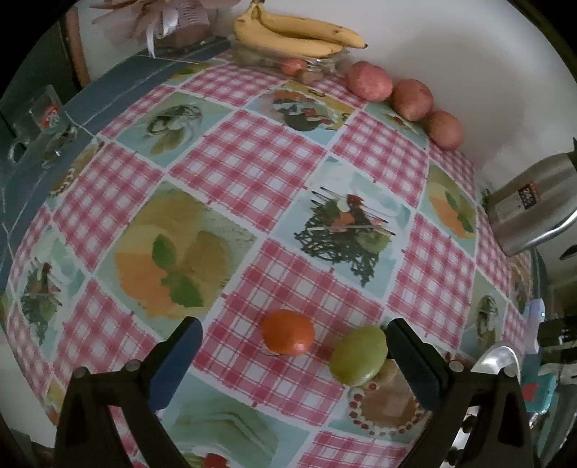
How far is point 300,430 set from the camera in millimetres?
143

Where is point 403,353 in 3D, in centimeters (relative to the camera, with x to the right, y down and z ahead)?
(5.0, 4.5, 8.4)

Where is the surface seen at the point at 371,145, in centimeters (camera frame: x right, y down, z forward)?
(10.1, -13.9, 24.8)

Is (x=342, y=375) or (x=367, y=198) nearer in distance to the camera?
(x=342, y=375)

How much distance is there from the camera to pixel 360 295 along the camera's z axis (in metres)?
0.19

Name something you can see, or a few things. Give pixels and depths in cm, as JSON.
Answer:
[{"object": "small tan fruit", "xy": [359, 356], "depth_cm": 14.0}, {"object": "orange tangerine", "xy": [287, 332], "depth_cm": 13.8}]

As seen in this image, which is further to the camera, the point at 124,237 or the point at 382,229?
the point at 382,229

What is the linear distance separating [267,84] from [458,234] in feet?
1.13

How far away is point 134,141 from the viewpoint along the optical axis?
0.630 ft

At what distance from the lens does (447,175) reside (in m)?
0.27

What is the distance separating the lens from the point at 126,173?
0.18m

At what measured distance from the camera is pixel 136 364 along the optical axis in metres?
0.06

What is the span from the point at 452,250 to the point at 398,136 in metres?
0.18

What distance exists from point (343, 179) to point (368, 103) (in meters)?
0.19

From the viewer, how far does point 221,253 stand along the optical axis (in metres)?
0.18

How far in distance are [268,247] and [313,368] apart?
0.354 ft

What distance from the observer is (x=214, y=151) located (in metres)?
0.20

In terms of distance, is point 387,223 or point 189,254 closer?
point 189,254
